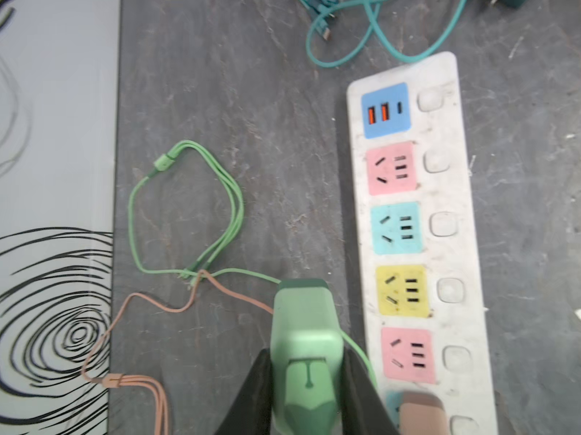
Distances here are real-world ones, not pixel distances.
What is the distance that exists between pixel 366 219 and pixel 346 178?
0.054m

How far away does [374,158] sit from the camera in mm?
183

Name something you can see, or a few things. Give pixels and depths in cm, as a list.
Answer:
- light green plug (304, 327): 8.4 cm

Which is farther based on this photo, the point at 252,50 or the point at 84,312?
the point at 84,312

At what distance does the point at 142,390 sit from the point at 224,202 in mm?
270

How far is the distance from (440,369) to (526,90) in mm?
195

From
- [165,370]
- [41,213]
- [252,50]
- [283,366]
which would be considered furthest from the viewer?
[41,213]

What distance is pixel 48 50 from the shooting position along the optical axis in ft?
1.213

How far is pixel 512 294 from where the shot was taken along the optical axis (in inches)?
6.37

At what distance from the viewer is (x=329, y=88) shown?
236 mm

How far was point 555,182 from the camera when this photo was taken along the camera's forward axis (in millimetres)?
154

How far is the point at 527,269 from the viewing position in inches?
6.24

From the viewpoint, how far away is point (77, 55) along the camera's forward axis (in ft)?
1.296

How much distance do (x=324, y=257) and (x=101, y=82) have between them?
455 mm

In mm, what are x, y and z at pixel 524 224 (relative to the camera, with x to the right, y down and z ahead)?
(167, 4, 161)

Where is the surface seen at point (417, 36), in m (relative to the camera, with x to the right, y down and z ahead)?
(0.108, -0.144, 0.201)

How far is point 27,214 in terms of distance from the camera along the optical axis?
349 mm

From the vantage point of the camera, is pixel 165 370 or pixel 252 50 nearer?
pixel 252 50
